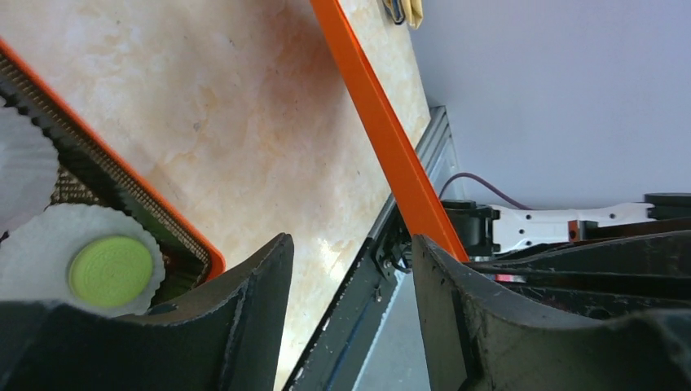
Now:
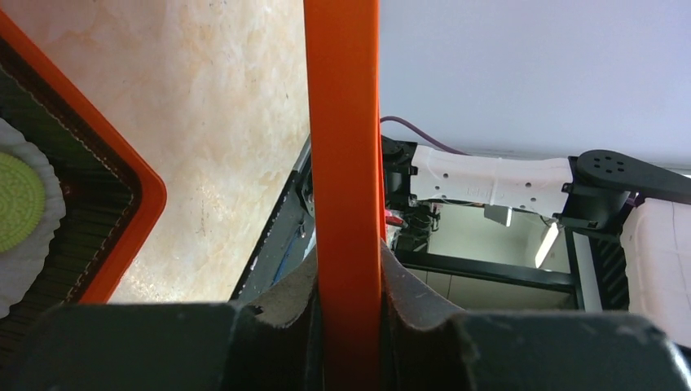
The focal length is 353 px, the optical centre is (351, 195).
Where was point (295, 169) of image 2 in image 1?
[370, 237]
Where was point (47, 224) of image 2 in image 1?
[152, 285]
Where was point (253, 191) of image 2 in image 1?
[324, 258]
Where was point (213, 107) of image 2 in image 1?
[285, 191]
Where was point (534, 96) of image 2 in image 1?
[645, 147]
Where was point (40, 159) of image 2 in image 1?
[151, 241]
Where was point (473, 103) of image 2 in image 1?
[569, 160]
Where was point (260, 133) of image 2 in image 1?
[331, 208]
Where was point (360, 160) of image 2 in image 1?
moved
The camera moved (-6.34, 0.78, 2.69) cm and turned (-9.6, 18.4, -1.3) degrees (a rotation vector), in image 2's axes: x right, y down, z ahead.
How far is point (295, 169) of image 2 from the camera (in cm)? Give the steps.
Match in image 1: (370, 237)
Lens distortion: small
Without the rotation = (370, 237) rotated by (9.6, -18.4, 1.3) degrees = (254, 177)
Disparity in x = 254 - 295 = -41 px
Pixels from centre = 254 - 351 = -97 px
Depth = (focal length * move right - pixels from centre * move ahead) / disparity = (353 * (-6.34) - (-97) * 2.69) / (-41) = (-2238.02 - (-260.93)) / (-41) = -1977.09 / (-41) = 48.2 cm
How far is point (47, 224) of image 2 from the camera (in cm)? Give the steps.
Match in image 1: (152, 285)
Lens distortion: small
Without the rotation = (152, 285) rotated by (9.6, -18.4, 1.3) degrees = (-29, 233)
Disparity in x = -29 - 47 = -76 px
Pixels from centre = -29 - 351 = -380 px
Depth = (focal length * move right - pixels from centre * move ahead) / disparity = (353 * (-6.34) - (-380) * 2.69) / (-76) = (-2238.02 - (-1022.2)) / (-76) = -1215.82 / (-76) = 16.0 cm
